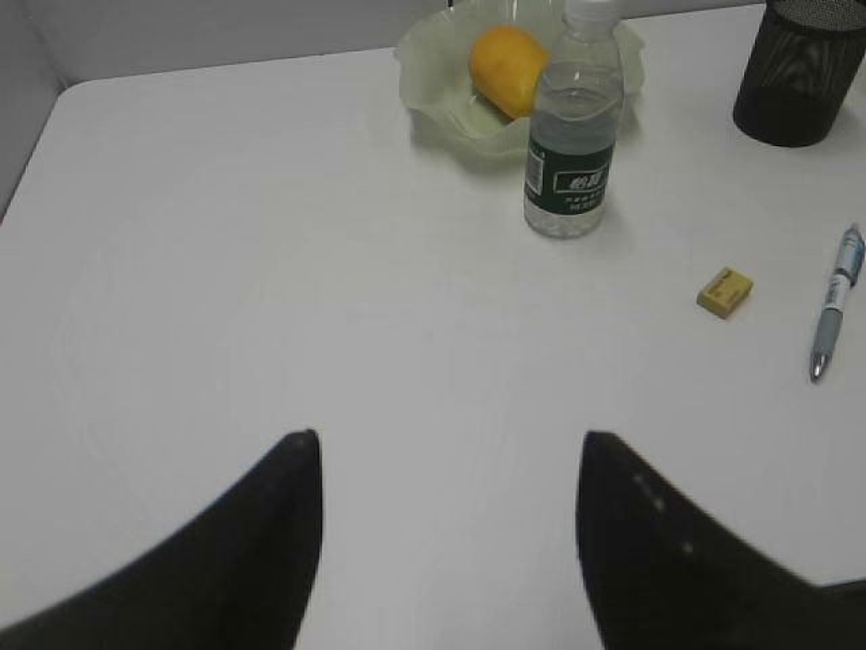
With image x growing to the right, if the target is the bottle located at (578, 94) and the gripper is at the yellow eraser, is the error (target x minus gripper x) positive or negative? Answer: Negative.
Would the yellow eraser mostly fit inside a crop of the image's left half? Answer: No.
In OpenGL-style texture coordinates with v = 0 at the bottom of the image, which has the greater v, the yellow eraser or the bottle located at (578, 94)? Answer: The bottle.
